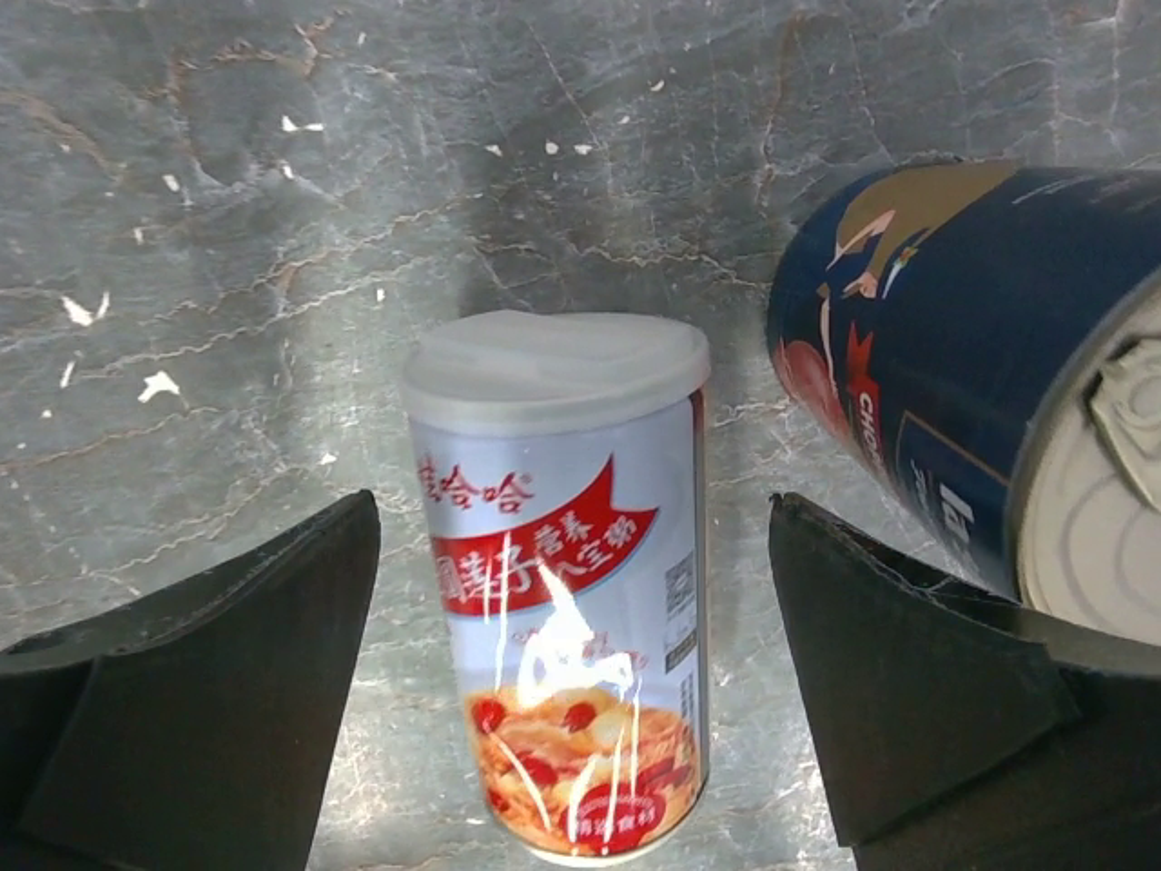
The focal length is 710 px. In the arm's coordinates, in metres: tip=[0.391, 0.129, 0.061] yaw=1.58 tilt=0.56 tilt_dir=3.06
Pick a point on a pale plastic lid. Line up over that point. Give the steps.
Pale plastic lid: at (497, 372)
Spot straight below the gripper: (571, 517)
Gap right in the image ≈ -0.014 m
Gap up in the image ≈ 0.032 m
Image right, in the arm's axes = (cos(yaw), sin(yaw)) = (cos(1.58), sin(1.58)) = (-0.009, 1.000)
Image up, in the arm's axes = (-sin(yaw), cos(yaw)) = (-1.000, -0.009)
Move = gap right × image right + gap up × image up = -0.014 × (-0.009, 1.000) + 0.032 × (-1.000, -0.009) = (-0.032, -0.014) m
Goal = tip + move = (0.391, 0.129) + (-0.032, -0.014) = (0.359, 0.115) m
Distance to move = √((-0.032)² + (-0.014)²) = 0.035 m
Lined up before the move (within 0.02 m)? 0.035 ≥ 0.02, so no
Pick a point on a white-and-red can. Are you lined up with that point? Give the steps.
White-and-red can: at (557, 425)
Spot straight below the gripper: (571, 517)
Gap right in the image ≈ -0.003 m
Gap up in the image ≈ 0.025 m
Image right, in the arm's axes = (cos(yaw), sin(yaw)) = (cos(1.58), sin(1.58)) = (-0.009, 1.000)
Image up, in the arm's axes = (-sin(yaw), cos(yaw)) = (-1.000, -0.009)
Move = gap right × image right + gap up × image up = -0.003 × (-0.009, 1.000) + 0.025 × (-1.000, -0.009) = (-0.025, -0.003) m
Goal = tip + move = (0.391, 0.129) + (-0.025, -0.003) = (0.366, 0.126) m
Distance to move = √((-0.025)² + (-0.003)²) = 0.025 m
Lined up (within 0.02 m)? 0.025 ≥ 0.02, so no
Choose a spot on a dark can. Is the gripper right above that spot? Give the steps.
Dark can: at (965, 325)
Spot straight below the gripper: (571, 517)
Gap right in the image ≈ 0.056 m
Gap up in the image ≈ 0.045 m
Image right, in the arm's axes = (cos(yaw), sin(yaw)) = (cos(1.58), sin(1.58)) = (-0.009, 1.000)
Image up, in the arm's axes = (-sin(yaw), cos(yaw)) = (-1.000, -0.009)
Move = gap right × image right + gap up × image up = 0.056 × (-0.009, 1.000) + 0.045 × (-1.000, -0.009) = (-0.046, 0.056) m
Goal = tip + move = (0.391, 0.129) + (-0.046, 0.056) = (0.345, 0.185) m
Distance to move = √((-0.046)² + 0.056²) = 0.072 m
Lined up (within 0.02 m)? 0.072 ≥ 0.02, so no
